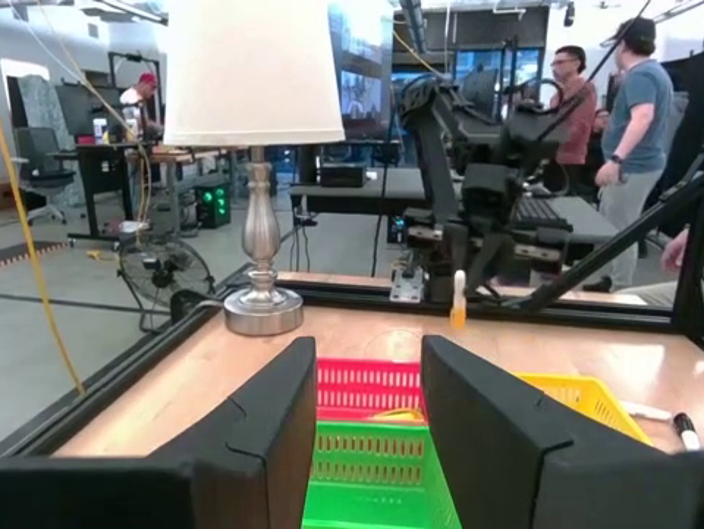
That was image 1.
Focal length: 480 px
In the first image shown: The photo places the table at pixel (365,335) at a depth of 3 feet.
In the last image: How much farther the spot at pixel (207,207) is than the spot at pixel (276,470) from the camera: 16 feet.
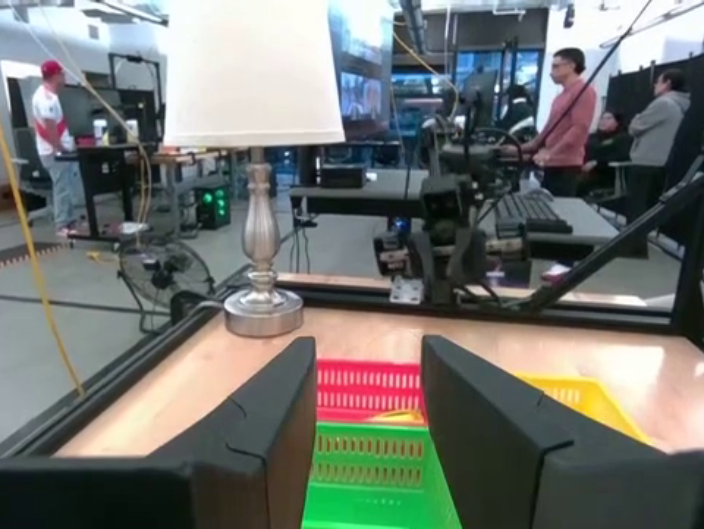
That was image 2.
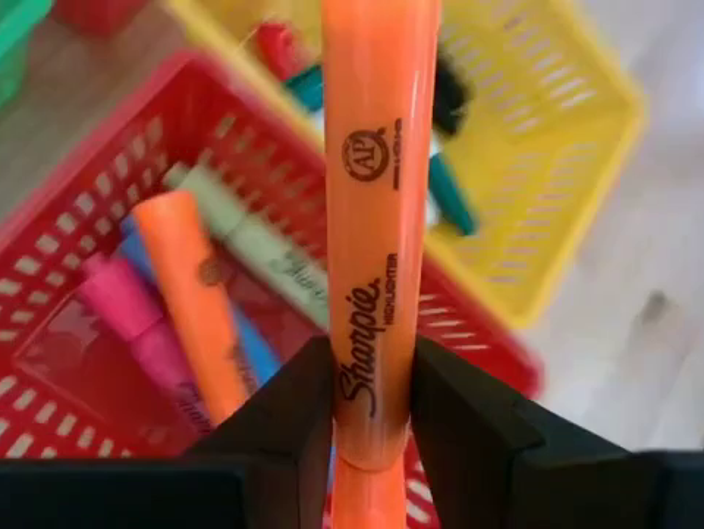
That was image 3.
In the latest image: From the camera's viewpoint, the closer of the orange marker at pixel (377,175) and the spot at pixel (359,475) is the orange marker at pixel (377,175).
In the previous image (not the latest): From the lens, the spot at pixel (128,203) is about 13 feet away.
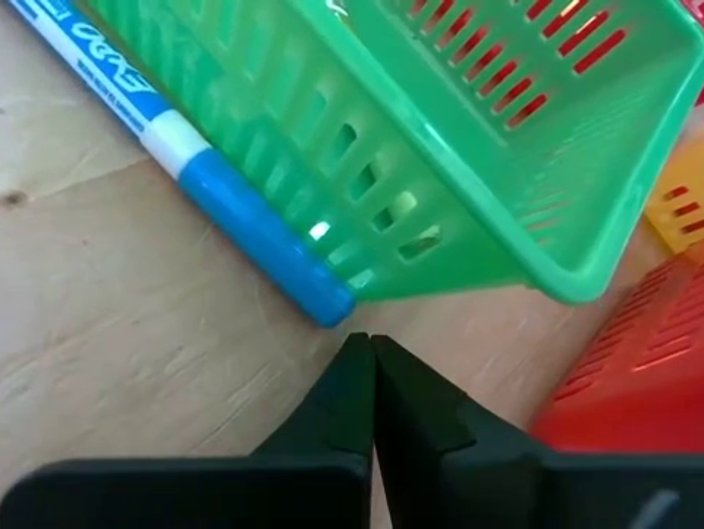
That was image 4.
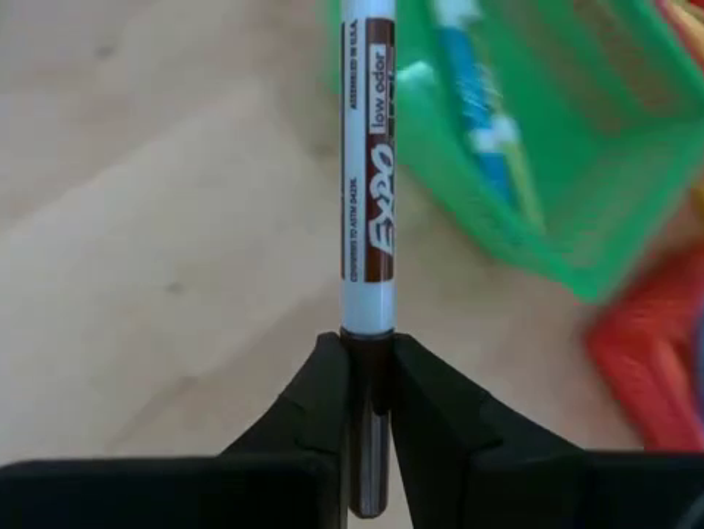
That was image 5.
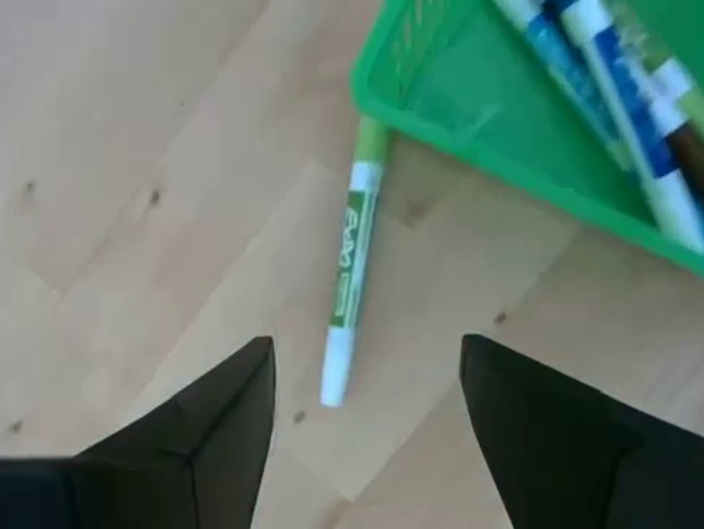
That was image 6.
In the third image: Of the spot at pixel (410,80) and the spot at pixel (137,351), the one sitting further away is the spot at pixel (137,351).
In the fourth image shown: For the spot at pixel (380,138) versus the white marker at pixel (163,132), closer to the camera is the spot at pixel (380,138).
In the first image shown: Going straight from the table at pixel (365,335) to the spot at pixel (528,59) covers 16 feet.
